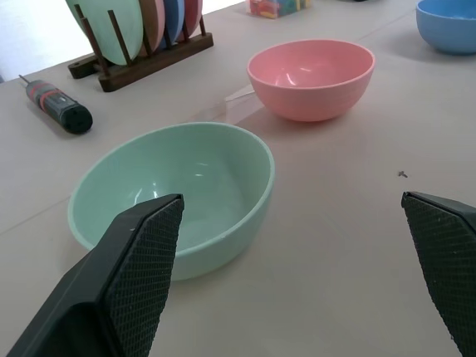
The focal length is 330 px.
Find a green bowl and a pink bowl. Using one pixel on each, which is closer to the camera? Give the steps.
Green bowl: pixel (217, 163), depth ~ 26.9 cm
Pink bowl: pixel (309, 80), depth ~ 39.1 cm
Depths: 26.9 < 39.1
Closer: green bowl
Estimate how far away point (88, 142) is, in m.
0.374
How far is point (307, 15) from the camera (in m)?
0.659
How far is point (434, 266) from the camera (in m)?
0.086
